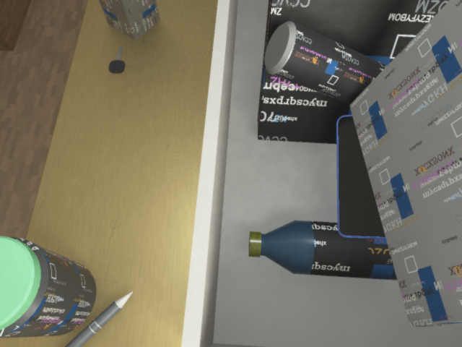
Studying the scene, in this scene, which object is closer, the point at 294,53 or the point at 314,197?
the point at 294,53

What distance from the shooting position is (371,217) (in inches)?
14.76

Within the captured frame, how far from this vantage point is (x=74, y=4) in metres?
1.486

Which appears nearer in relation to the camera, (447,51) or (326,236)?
(447,51)

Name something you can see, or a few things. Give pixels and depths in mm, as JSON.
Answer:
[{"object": "bottle", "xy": [323, 251], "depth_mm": 384}, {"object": "key", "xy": [117, 63], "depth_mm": 569}]

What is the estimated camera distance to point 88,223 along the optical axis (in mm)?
461

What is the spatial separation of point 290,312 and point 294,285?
3.2 cm

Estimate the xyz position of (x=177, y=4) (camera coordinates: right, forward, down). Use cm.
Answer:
(-9.8, 63.0, -30.7)

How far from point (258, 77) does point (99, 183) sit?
0.294 m

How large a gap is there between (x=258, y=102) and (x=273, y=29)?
0.523 ft

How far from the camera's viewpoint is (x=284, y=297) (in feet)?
1.385

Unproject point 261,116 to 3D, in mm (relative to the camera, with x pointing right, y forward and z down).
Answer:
(41, 460, -75)

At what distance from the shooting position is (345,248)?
0.385 m

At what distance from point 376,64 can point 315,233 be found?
196 millimetres

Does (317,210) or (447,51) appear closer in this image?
(447,51)

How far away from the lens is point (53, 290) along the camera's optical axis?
1.035ft

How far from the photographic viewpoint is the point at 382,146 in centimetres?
31.6

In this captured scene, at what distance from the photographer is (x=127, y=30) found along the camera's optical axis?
0.579 meters
